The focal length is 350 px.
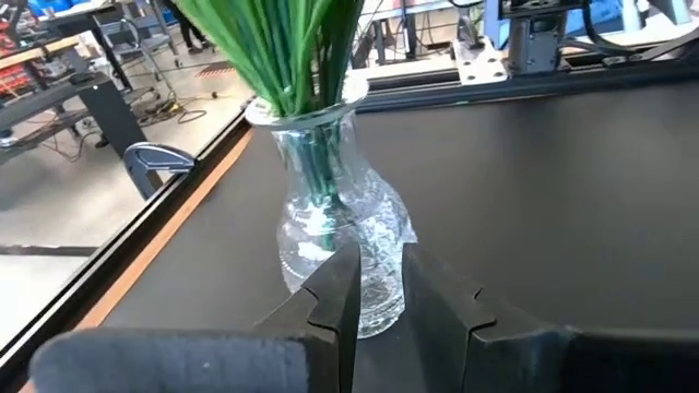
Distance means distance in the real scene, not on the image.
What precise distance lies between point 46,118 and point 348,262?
4.276 metres

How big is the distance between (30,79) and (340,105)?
4.058 m

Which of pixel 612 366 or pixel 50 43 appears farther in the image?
pixel 50 43

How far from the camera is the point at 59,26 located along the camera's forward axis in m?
3.183

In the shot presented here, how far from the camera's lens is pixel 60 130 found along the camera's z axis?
3155 millimetres

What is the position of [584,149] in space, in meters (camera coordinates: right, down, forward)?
(0.196, -0.043, 0.296)

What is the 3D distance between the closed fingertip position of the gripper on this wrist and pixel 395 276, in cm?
6.5

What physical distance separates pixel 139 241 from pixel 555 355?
34.1 cm

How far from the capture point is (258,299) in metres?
0.236

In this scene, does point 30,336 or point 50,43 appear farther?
point 50,43

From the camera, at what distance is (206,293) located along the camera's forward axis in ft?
0.821

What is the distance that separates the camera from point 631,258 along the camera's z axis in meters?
0.204

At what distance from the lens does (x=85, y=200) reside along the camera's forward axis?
245.3cm

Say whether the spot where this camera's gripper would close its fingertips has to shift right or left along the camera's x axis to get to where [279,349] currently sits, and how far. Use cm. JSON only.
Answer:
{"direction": "left", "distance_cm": 1.7}

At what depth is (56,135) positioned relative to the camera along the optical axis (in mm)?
3472

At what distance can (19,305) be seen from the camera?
171.1 centimetres

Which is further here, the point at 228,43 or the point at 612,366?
the point at 228,43

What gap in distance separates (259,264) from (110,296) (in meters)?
0.117

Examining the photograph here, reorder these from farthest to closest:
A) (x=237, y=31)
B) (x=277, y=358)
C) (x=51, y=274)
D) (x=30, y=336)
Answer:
1. (x=51, y=274)
2. (x=30, y=336)
3. (x=237, y=31)
4. (x=277, y=358)

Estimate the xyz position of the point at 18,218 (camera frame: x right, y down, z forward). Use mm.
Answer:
(-2311, 133, 2426)

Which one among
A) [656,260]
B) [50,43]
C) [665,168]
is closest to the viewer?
[656,260]

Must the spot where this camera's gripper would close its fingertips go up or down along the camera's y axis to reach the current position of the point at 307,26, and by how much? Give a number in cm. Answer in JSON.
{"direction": "up", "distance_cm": 7.7}

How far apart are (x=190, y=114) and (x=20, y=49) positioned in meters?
1.276

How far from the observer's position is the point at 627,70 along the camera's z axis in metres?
0.366

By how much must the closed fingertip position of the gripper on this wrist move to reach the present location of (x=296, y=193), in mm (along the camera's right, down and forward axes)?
(-35, -22, 51)

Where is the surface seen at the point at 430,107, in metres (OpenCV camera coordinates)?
(0.093, -0.108, 0.416)

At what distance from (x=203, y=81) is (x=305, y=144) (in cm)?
475.9
